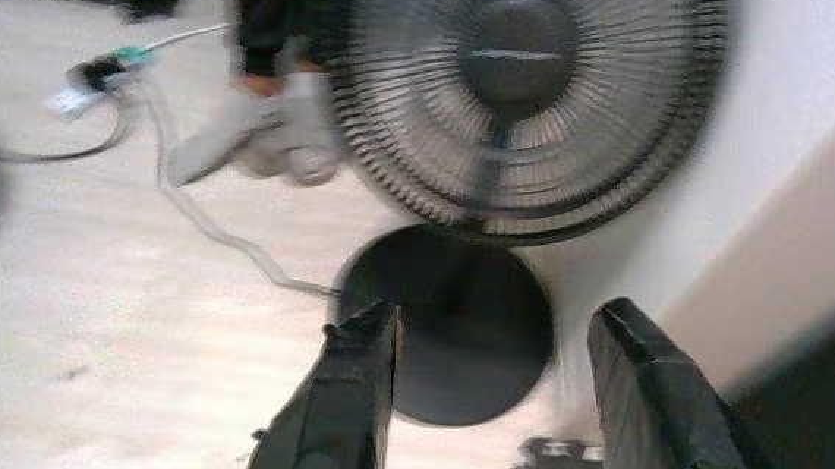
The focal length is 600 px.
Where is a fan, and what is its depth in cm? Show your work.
Position in the image: (520, 57)
Endpoints: (331, 76), (717, 76)
Span in the image = 717 − 331 = 386 px
Real span ≈ 31.2 cm
Depth = focal length × real span ÷ span in the image = 600 × 31.2 ÷ 386 = 48.5 cm
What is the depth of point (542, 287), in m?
0.917
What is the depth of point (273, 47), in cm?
94.9
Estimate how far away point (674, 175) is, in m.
0.550
